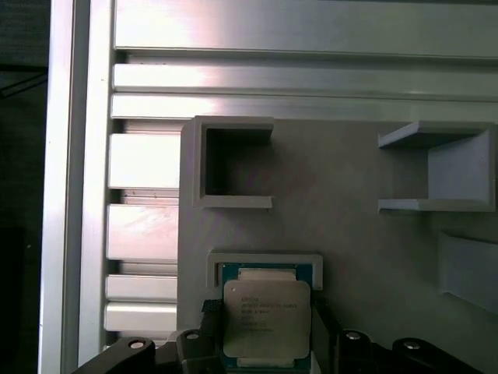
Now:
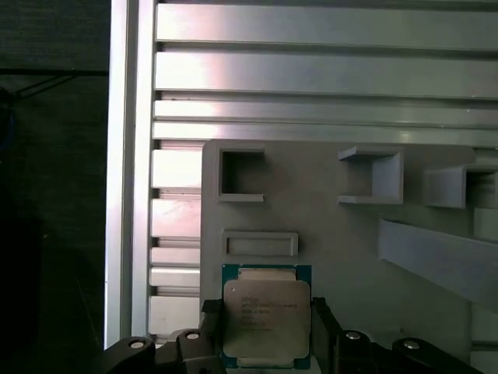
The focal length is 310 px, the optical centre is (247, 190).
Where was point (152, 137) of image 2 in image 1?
[111, 116]
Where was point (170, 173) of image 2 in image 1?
[136, 167]
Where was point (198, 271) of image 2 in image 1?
[172, 307]
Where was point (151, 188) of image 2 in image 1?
[108, 188]
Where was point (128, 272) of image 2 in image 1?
[74, 309]
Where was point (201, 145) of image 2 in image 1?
[180, 127]
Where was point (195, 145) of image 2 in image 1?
[173, 128]
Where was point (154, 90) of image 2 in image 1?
[114, 49]
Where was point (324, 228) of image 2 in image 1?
[359, 248]
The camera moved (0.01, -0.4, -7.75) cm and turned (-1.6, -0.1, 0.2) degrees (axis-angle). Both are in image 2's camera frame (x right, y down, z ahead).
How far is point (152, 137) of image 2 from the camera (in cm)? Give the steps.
In image 1: (111, 116)
Lens distortion: small
Corrected for the turn = (111, 116) rotated by (1.6, 0.1, -0.2) degrees = (110, 107)
Parallax in x = 110 - 152 = -42 px
Pixels from centre = 110 - 247 = -137 px
Depth = (focal length * move right - pixels from centre * move ahead) / parallax = (310 * 0.01 - (-137) * (-7.75)) / (-42) = (3.1 - 1061.75) / (-42) = -1058.65 / (-42) = 25.2 cm
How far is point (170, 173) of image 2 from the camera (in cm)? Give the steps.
In image 1: (136, 167)
Lens distortion: small
Corrected for the turn = (136, 167) rotated by (1.6, 0.1, -0.2) degrees = (136, 159)
Parallax in x = 136 - 170 = -34 px
Pixels from centre = 136 - 247 = -111 px
Depth = (focal length * move right - pixels from centre * move ahead) / parallax = (310 * 0.01 - (-111) * (-7.75)) / (-34) = (3.1 - 860.25) / (-34) = -857.15 / (-34) = 25.2 cm
